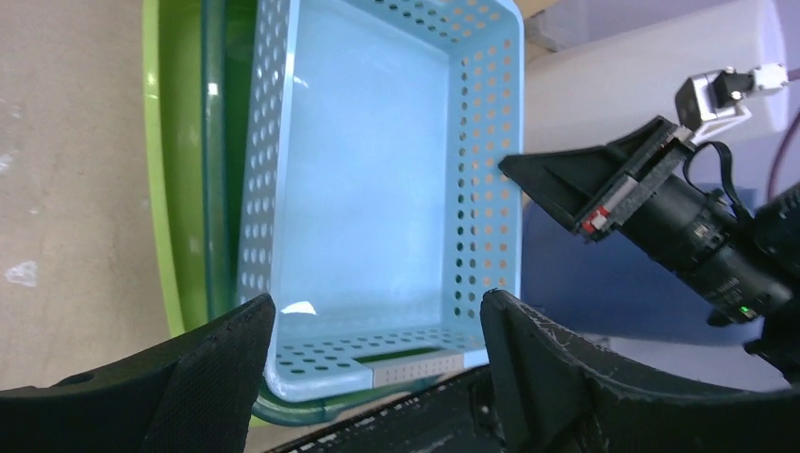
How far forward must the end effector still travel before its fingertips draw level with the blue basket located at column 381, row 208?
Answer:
16.8 centimeters.
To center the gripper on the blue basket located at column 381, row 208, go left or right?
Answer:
From what I can see, left.
